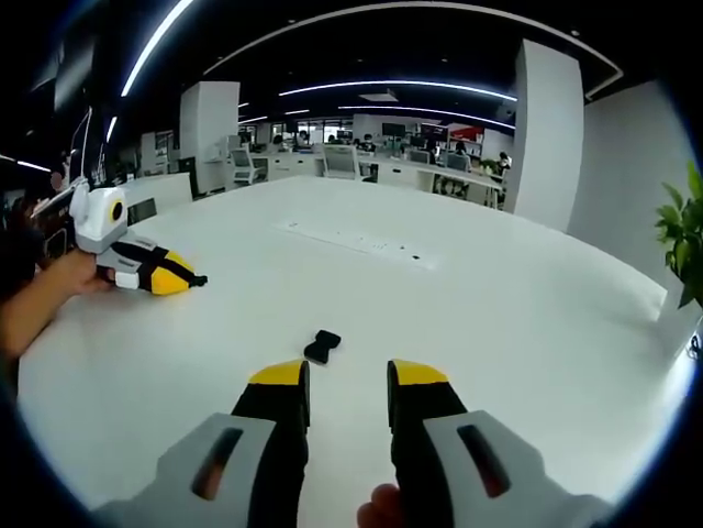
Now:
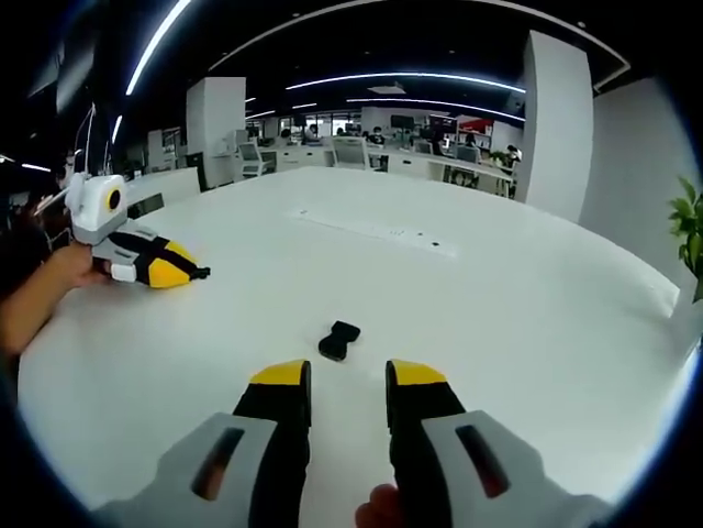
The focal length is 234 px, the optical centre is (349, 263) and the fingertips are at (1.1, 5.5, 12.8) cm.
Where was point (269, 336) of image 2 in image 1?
[261, 342]
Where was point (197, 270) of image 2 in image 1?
[195, 278]
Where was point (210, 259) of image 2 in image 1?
[205, 267]
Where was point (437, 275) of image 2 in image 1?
[418, 287]
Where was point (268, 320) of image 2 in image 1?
[260, 328]
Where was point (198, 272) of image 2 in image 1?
[196, 280]
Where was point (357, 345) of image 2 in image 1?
[338, 351]
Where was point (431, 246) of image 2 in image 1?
[412, 260]
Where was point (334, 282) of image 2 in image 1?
[320, 293]
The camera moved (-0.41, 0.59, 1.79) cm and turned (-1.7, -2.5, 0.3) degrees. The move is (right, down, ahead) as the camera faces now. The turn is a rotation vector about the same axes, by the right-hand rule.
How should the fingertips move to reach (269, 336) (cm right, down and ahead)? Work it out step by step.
Same point in image 1: (261, 342)
Lens distortion: small
Without the rotation = (261, 342) rotated by (1.7, 2.5, -0.3) degrees = (274, 334)
Shift in x = 274 - 269 = 5 px, too small to triangulate
Depth by eye: about 16.4 cm
Right of the camera: about -6.1 cm
Down from the camera: about 5.5 cm
Offset = (right, down, depth) - fingertips = (-6.1, 5.5, 16.4) - (1.1, 5.5, 12.8) = (-7.2, 0.0, 3.6) cm
Between the fingers? no
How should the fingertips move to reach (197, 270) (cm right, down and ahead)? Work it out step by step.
Same point in image 1: (195, 278)
Lens distortion: too large to triangulate
Depth by eye: about 22.6 cm
Right of the camera: about -17.5 cm
Down from the camera: about 0.8 cm
Offset = (right, down, depth) - fingertips = (-17.5, 0.8, 22.6) - (1.1, 5.5, 12.8) = (-18.6, -4.7, 9.8) cm
Between the fingers? no
